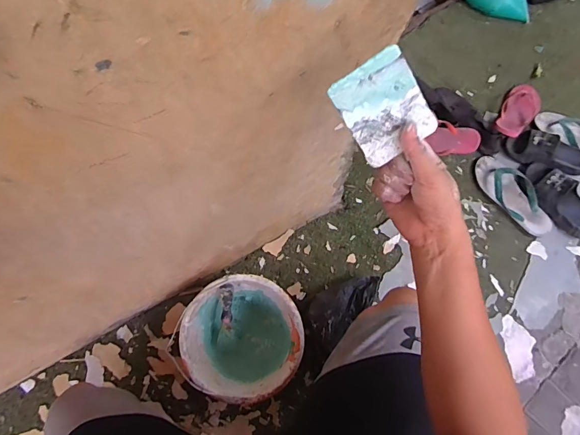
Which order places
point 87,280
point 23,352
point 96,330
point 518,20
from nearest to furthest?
1. point 87,280
2. point 23,352
3. point 96,330
4. point 518,20

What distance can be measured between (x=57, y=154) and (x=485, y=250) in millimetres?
1008

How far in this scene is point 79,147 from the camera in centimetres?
38.4

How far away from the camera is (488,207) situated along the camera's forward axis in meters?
1.081

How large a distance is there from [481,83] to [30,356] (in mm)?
1453

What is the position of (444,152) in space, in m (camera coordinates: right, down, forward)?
(0.442, -0.188, 1.133)

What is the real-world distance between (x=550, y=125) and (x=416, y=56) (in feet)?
1.457

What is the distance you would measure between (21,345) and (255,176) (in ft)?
1.928

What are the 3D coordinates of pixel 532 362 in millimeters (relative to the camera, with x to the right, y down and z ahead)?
(586, 354, 971)

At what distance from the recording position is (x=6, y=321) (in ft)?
1.990

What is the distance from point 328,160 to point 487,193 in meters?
0.557

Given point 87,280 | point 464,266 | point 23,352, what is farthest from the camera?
point 23,352

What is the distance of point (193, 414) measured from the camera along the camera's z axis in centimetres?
87.5

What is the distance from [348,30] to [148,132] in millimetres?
276

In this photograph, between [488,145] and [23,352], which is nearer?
[23,352]

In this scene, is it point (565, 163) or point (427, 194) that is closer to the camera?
point (427, 194)

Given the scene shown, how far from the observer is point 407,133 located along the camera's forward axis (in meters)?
0.409

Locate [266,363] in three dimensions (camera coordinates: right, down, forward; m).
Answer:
(-0.056, 0.341, 0.883)

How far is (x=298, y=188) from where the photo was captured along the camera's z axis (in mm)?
820

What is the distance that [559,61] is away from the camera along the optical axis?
4.313 feet

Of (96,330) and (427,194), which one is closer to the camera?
(427,194)

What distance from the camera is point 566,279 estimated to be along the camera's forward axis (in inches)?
41.22

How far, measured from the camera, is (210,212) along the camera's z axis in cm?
67.2
